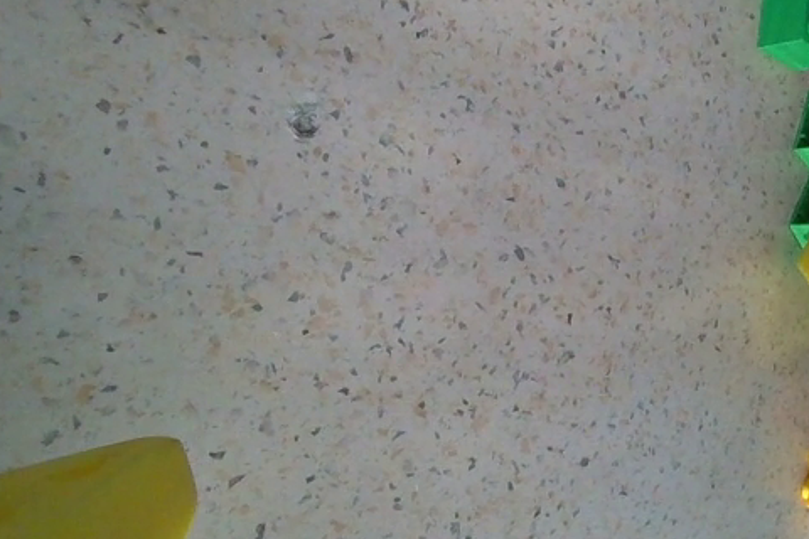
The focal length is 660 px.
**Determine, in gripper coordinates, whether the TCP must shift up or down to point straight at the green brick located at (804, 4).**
To aim directly at the green brick located at (804, 4), the end effector must shift, in its own frame, up.

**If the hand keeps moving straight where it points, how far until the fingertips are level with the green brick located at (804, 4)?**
Projected onto the approach axis, the distance from the fingertips to the green brick located at (804, 4) comes to 20.2 cm.

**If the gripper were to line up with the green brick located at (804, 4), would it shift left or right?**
Relative to the gripper, the green brick located at (804, 4) is on the right.

